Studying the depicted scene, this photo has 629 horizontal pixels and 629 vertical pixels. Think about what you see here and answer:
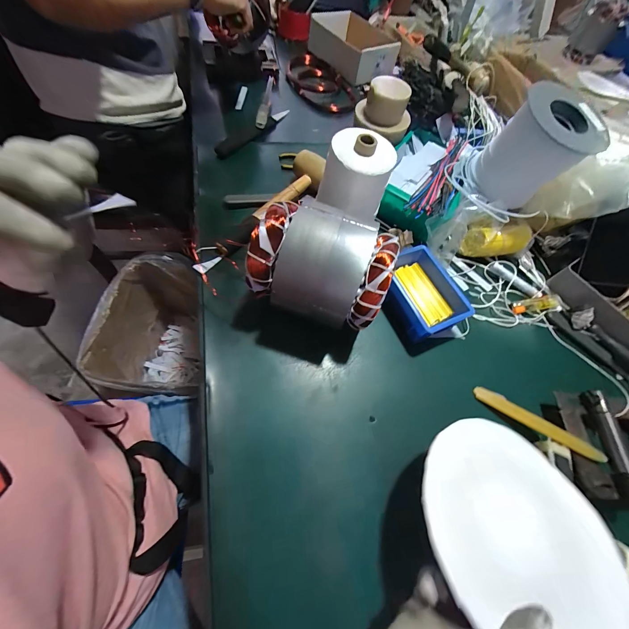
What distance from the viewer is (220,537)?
1.007 feet

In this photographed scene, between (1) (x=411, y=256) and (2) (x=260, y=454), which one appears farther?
(1) (x=411, y=256)

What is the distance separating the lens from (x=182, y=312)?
1034 millimetres

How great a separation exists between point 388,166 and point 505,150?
254 mm

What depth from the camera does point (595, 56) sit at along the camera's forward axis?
3.496 feet

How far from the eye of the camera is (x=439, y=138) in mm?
581

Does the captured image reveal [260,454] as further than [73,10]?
No

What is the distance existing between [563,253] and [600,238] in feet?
0.34

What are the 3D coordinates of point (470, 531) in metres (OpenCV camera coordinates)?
(0.145, 0.202, 0.250)

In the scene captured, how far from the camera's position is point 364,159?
387mm

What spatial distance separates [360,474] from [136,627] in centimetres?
39.0

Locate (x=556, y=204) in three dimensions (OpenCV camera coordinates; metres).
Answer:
(0.453, -0.205, 0.502)

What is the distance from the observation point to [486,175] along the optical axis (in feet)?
1.69

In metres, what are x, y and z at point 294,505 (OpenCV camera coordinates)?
(-0.025, 0.235, 0.330)

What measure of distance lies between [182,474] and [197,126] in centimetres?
71.5

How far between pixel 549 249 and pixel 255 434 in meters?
0.66

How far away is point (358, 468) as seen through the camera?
1.143 feet

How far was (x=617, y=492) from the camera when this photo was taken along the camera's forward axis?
344 millimetres

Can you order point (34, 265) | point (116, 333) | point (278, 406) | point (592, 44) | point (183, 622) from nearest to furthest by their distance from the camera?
point (34, 265) → point (278, 406) → point (183, 622) → point (116, 333) → point (592, 44)

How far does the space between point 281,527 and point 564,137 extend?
684 mm

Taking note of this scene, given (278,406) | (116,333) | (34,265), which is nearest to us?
(34,265)

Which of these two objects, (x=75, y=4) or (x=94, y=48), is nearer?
(x=75, y=4)

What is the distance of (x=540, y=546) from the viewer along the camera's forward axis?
0.26m
